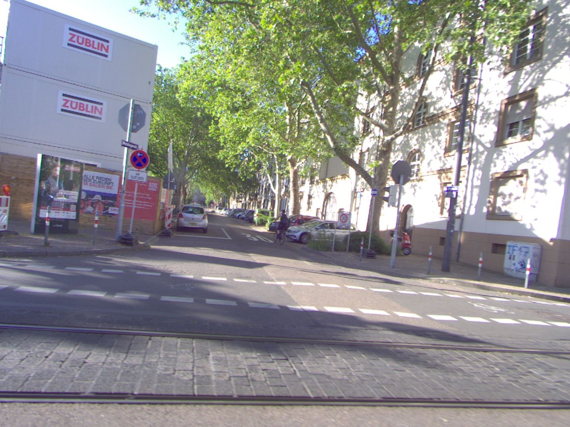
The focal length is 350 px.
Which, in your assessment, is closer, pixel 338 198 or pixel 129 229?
pixel 129 229

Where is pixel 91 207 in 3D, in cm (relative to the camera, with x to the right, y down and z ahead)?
(-825, -22, 1453)

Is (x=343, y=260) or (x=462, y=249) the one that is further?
(x=462, y=249)

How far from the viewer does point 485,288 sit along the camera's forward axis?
11515 mm

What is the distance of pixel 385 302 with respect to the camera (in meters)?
7.38

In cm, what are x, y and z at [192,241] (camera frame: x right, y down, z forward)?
(-387, 115, 1451)

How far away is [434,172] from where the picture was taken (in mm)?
20383

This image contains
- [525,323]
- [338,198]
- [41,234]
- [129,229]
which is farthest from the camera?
[338,198]

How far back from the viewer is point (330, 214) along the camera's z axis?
35822 mm

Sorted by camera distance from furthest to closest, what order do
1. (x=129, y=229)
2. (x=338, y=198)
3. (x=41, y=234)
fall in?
(x=338, y=198) > (x=129, y=229) > (x=41, y=234)

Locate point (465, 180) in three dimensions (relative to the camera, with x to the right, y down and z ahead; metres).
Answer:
(8.92, -1.56, 18.06)

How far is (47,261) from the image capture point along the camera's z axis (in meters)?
7.42

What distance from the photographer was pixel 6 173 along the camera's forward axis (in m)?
13.2

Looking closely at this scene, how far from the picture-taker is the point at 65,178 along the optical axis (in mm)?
10863

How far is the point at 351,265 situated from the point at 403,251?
500 cm

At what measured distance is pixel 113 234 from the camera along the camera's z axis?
1345 centimetres

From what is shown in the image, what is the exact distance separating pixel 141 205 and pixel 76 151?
401cm

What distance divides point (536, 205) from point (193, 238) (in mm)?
14223

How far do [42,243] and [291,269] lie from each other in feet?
22.0

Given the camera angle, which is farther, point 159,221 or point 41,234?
point 159,221

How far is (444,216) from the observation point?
62.5 ft

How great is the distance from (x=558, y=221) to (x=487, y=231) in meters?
3.12

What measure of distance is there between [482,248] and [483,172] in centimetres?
343
